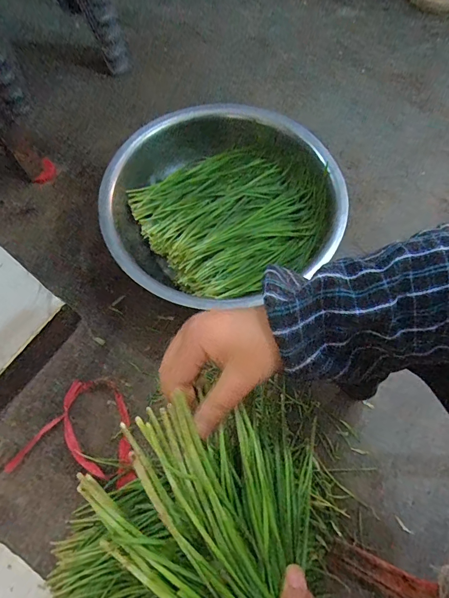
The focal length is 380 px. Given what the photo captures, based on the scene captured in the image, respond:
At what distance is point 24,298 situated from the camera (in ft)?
2.089

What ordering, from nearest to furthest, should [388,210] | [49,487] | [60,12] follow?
[49,487]
[388,210]
[60,12]

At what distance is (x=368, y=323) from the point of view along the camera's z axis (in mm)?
273

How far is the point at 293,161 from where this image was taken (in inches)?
34.75

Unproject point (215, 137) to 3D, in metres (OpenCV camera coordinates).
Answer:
(-0.021, -0.396, 0.927)

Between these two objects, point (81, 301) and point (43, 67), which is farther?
point (43, 67)

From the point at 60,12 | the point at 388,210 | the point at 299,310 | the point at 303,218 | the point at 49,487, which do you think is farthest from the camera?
the point at 60,12

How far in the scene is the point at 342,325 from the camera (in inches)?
10.77

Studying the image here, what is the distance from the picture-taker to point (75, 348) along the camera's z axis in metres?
0.806

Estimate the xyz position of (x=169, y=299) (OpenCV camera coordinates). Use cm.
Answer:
(-10.0, 0.0, 69.1)

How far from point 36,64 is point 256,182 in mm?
754

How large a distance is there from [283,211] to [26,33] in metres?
0.882

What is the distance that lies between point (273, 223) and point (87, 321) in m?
0.460

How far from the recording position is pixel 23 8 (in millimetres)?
1023

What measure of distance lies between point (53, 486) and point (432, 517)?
69.9 centimetres

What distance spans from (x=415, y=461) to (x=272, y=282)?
2.123 feet

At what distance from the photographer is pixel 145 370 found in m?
0.791

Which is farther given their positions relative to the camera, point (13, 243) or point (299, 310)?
point (13, 243)

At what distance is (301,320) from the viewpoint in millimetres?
263

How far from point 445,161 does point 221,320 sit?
0.997m

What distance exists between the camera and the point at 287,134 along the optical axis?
0.850 meters

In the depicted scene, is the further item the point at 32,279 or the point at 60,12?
the point at 60,12

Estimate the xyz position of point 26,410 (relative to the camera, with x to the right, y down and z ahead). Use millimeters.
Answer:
(-396, 224, 761)
